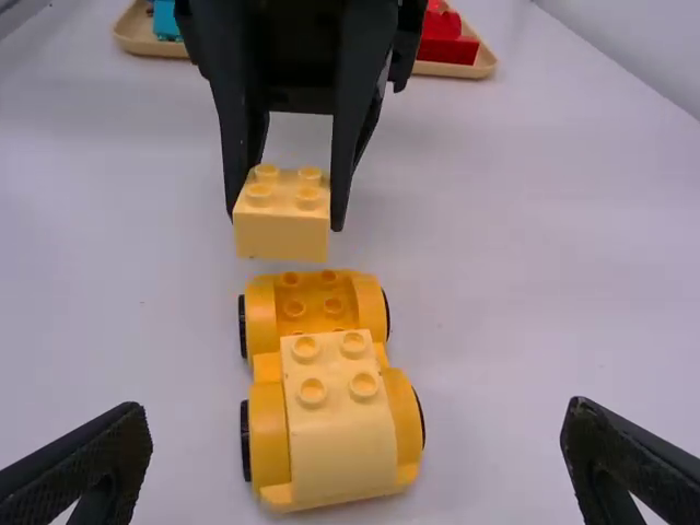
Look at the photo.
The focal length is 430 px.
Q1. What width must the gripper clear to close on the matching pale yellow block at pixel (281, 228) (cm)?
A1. 3.1 centimetres

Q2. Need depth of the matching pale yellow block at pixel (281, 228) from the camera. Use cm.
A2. 14.3 centimetres

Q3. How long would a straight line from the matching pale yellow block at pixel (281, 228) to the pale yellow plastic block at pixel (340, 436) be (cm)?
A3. 6.8 centimetres

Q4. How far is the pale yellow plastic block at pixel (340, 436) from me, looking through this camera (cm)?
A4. 12.5 centimetres

